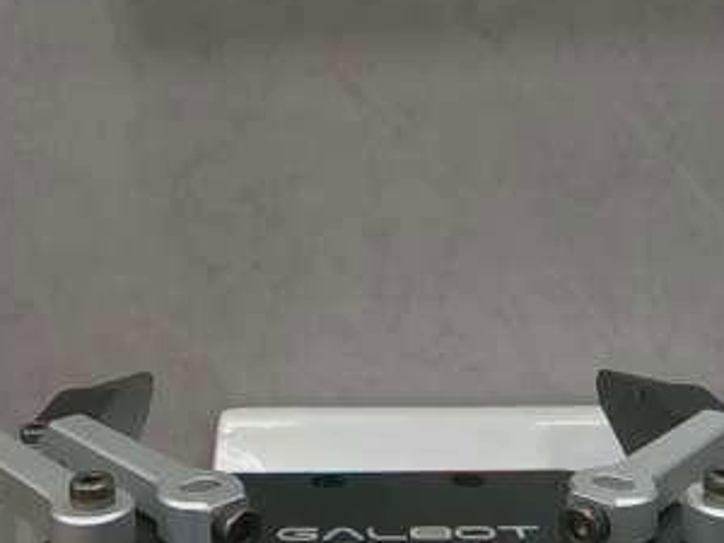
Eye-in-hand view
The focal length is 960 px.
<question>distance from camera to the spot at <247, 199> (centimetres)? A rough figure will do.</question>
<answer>61 cm</answer>
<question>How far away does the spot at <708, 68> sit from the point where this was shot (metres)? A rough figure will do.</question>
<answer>0.59 m</answer>
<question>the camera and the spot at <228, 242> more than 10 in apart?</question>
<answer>yep</answer>
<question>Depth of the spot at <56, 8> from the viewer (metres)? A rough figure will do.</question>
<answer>0.58 m</answer>
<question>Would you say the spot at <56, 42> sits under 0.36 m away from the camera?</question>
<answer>nope</answer>
